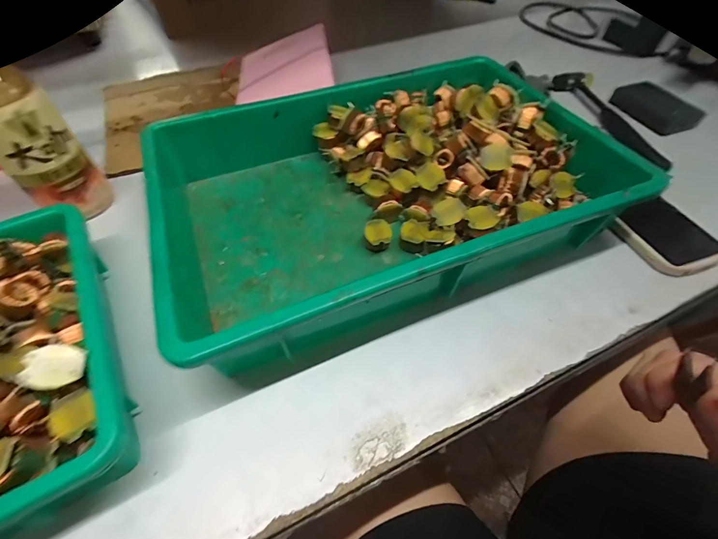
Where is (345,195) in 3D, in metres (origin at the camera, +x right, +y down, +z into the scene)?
(-0.016, -0.087, 0.409)

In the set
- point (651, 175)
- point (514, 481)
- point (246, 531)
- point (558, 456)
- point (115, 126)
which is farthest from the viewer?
point (514, 481)

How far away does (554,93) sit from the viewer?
583 millimetres

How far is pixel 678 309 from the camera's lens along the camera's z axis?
326 millimetres

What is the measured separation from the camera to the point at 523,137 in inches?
14.88

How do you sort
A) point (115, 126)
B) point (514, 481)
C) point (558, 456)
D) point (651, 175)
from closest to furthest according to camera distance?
point (651, 175), point (558, 456), point (115, 126), point (514, 481)

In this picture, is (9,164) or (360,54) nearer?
(9,164)

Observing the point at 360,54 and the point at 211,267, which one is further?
the point at 360,54

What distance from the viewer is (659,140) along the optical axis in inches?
20.14

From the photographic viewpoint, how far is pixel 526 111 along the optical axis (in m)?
0.380

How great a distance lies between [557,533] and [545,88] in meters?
0.633

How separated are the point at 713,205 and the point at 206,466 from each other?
73.0 centimetres

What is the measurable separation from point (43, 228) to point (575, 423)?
58.1 centimetres

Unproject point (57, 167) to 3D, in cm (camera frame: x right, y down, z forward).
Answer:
(-29.3, -9.9, 33.7)

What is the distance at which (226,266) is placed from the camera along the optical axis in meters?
0.344

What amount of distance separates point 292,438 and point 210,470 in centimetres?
5.9

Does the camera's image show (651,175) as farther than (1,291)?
Yes

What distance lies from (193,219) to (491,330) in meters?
0.327

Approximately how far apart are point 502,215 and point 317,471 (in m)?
0.273

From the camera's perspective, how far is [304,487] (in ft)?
0.767

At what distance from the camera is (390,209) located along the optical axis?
0.366 meters

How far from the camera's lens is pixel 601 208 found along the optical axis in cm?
29.0

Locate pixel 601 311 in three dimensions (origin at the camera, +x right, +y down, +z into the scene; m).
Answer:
(0.224, 0.039, 0.319)
